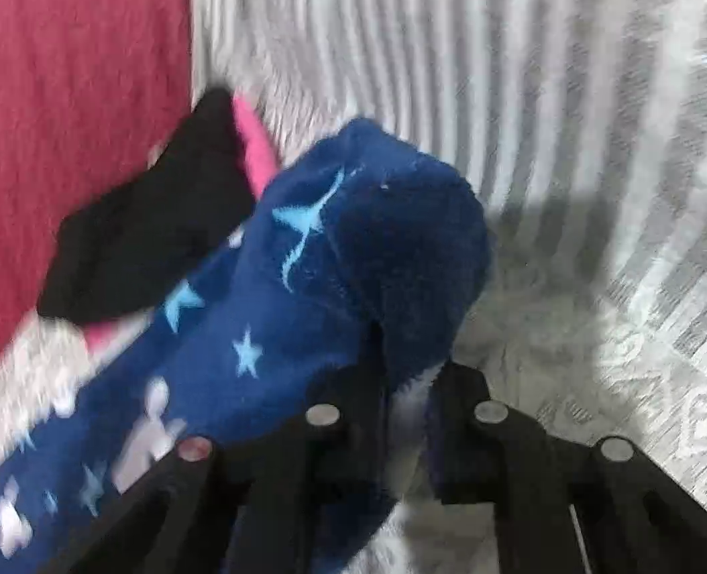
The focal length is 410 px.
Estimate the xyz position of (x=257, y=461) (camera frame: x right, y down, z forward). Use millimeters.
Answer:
(-20, 35, 75)

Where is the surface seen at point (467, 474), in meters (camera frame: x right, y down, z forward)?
(0.020, 0.036, 0.070)

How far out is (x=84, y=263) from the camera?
0.366 meters

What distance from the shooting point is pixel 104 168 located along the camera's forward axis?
0.452 m

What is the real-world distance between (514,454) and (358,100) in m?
0.273

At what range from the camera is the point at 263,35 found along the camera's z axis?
34.1 centimetres

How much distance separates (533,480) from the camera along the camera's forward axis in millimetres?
61

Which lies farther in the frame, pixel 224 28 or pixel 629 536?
pixel 224 28

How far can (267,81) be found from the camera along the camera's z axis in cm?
39.5

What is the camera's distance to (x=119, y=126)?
0.431 metres

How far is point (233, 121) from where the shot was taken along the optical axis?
36.8 centimetres

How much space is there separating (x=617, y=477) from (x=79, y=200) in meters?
0.599

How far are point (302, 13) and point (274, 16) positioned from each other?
0.178 ft

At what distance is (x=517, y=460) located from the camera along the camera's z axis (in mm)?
66

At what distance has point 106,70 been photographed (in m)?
0.379

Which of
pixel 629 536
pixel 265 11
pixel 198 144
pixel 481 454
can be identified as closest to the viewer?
pixel 629 536

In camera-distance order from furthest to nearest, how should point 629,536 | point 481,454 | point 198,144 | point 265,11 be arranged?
point 198,144 → point 265,11 → point 481,454 → point 629,536

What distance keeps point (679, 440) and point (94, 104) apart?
607mm

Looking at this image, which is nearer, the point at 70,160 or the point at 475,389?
the point at 475,389

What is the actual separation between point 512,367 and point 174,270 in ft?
0.962

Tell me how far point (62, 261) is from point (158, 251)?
0.464ft

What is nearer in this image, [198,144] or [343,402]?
[343,402]

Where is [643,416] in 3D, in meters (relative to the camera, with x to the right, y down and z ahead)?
(0.113, 0.057, 0.128)
